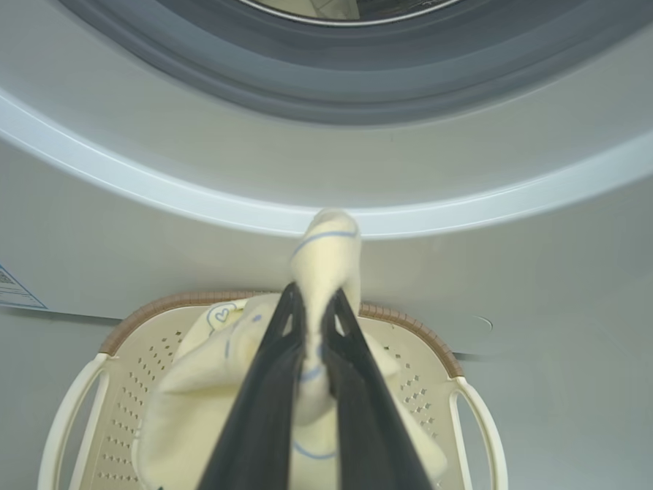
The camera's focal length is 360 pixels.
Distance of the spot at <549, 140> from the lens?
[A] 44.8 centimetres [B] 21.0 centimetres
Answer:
B
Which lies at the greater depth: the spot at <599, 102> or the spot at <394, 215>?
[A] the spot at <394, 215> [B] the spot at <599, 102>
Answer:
A
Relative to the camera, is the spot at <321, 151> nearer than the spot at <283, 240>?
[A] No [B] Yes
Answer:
B
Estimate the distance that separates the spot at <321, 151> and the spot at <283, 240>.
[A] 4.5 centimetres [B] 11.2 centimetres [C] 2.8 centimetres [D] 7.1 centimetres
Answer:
D
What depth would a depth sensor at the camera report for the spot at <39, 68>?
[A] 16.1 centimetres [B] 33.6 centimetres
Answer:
A
